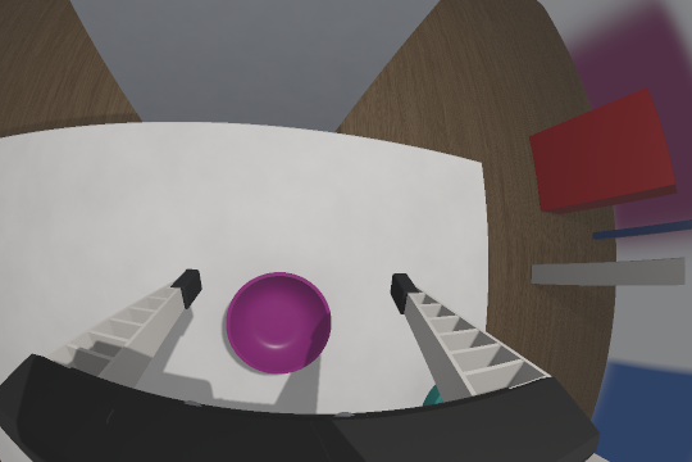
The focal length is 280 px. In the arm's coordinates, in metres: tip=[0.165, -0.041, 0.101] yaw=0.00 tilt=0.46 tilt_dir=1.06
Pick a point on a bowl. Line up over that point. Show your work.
Bowl: at (278, 322)
Going straight down, the gripper lands at: (280, 276)
Error right in the picture ≈ 0.001 m
Error up in the picture ≈ -0.041 m
Picture right, in the arm's axes = (cos(yaw), sin(yaw)) = (cos(0.00), sin(0.00)) = (1.000, 0.000)
Picture up, in the arm's axes = (-sin(yaw), cos(yaw)) = (0.000, 1.000)
Move = error right × picture right + error up × picture up = 0.001 × (1.000, 0.000) + (-0.041) × (0.000, 1.000) = (0.001, -0.041) m
Target = tip + move = (0.165, -0.041) + (0.001, -0.041) = (0.166, -0.082) m
Length of the move = √(0.001² + (-0.041)²) = 0.041 m
Lined up before the move (within 0.02 m)? 0.041 ≥ 0.02, so no
